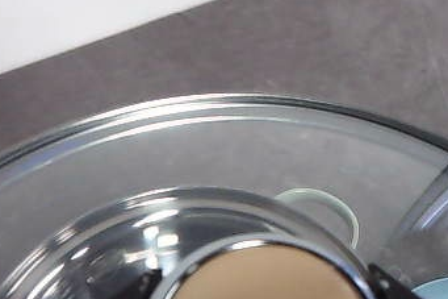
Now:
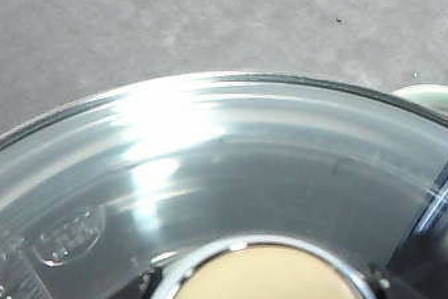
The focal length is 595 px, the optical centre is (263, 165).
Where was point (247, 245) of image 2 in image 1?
moved
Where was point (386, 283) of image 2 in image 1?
on the gripper
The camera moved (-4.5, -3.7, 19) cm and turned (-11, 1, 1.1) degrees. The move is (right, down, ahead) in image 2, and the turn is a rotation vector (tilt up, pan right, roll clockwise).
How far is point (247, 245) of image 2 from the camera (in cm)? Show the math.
Same point in image 1: it moved, so can't triangulate
Estimated depth ≈ 10.7 cm
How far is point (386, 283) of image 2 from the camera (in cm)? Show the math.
Same point in image 1: it moves with the camera, so can't triangulate
Estimated depth ≈ 11.9 cm
